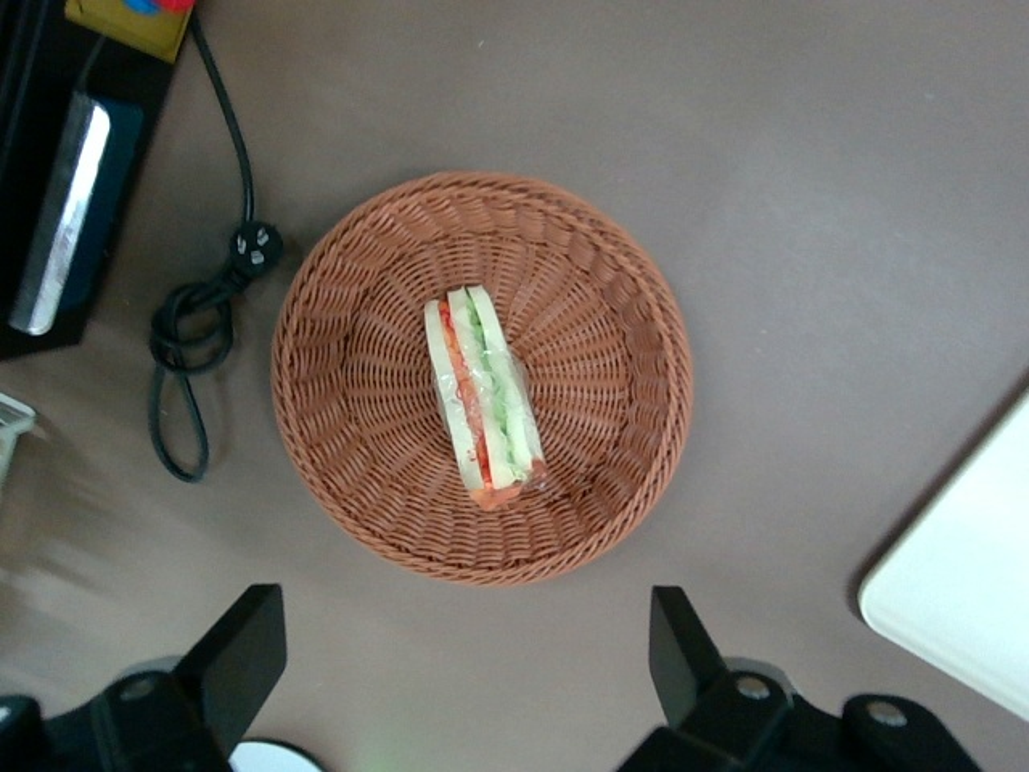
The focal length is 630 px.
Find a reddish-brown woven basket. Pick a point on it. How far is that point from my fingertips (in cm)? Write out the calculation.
Where the fingertips would meet: at (472, 594), depth ≈ 16.3 cm
Reddish-brown woven basket: at (642, 306), depth ≈ 41.2 cm
Ahead = object depth − fingertip depth = 41.2 − 16.3 = 24.9 cm
Right of the fingertips ≈ 9.4 cm
Down from the fingertips ≈ -11.1 cm
Distance = √(ahead² + right² + down²) = √(24.9² + 9.4² + (-11.1)²) = 28.8 cm
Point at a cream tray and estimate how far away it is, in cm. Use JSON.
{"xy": [965, 595], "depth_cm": 49.0}
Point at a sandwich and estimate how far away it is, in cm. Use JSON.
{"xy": [478, 402], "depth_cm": 38.8}
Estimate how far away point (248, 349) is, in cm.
49.3
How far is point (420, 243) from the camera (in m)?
0.448
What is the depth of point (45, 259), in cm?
37.9
